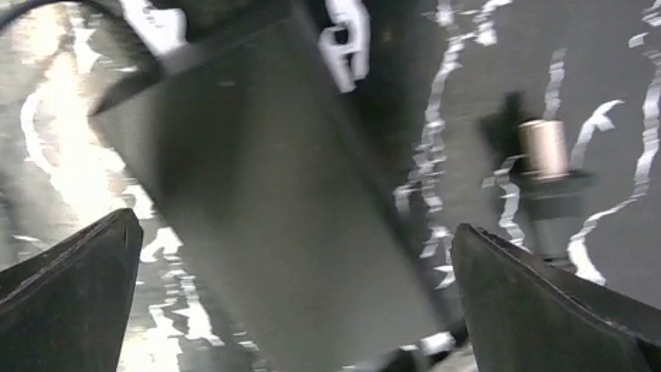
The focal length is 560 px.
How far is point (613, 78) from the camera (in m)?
0.17
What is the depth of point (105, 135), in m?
0.14
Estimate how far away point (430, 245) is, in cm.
19.5
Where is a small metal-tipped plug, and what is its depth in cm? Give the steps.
Pixel: (542, 149)
Edges: (520, 190), (581, 197)
Span in pixels = √((581 - 520)² + (197 - 190)²) = 61 px
True span ≈ 1.8 cm
Distance = focal length × true span / span in pixels = 560 × 1.8 / 61 = 16.5 cm
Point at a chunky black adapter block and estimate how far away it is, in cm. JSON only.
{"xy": [263, 212], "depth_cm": 14.7}
